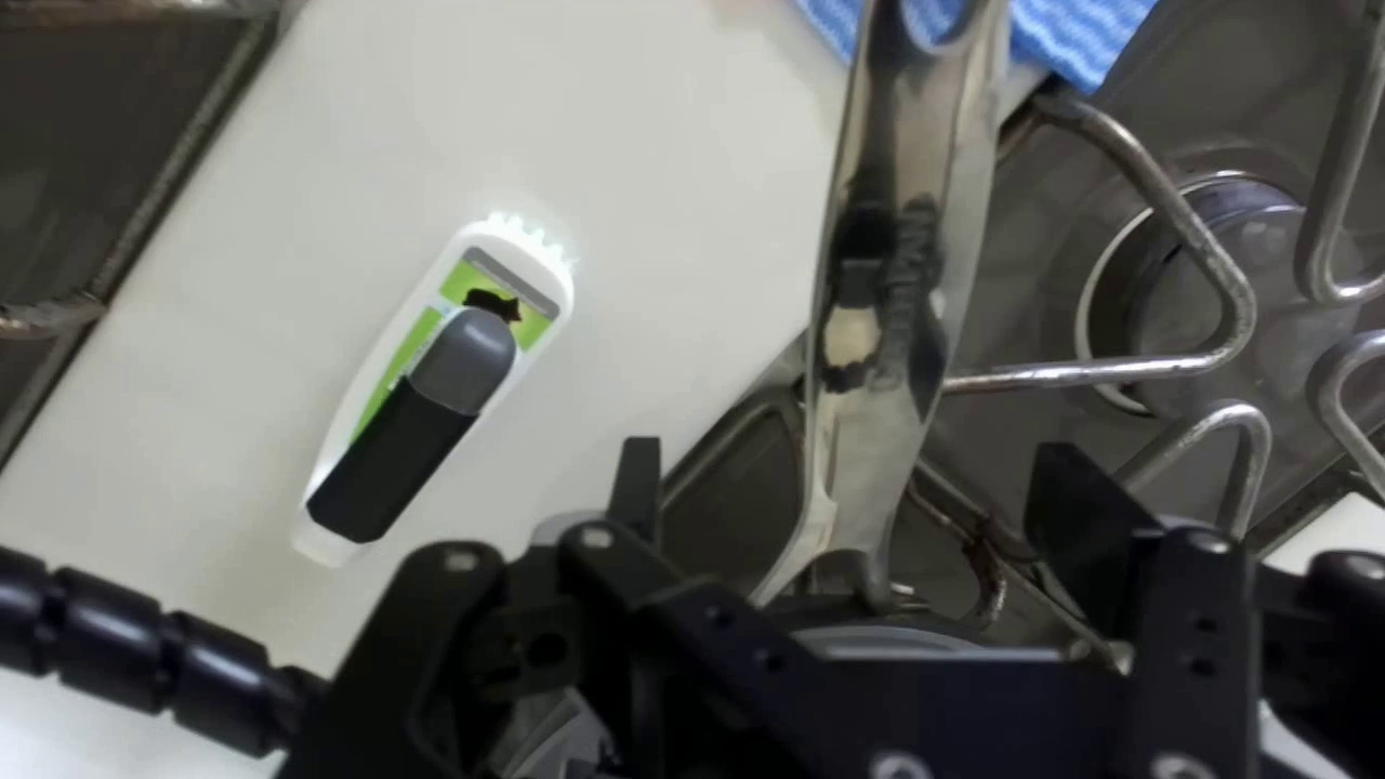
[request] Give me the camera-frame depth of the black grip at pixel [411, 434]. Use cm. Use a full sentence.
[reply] The black grip at pixel [411, 434] appears at a camera distance of 19.5 cm.
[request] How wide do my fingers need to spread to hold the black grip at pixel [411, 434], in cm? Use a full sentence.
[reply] The real-world width of the black grip at pixel [411, 434] is close to 2.0 cm.
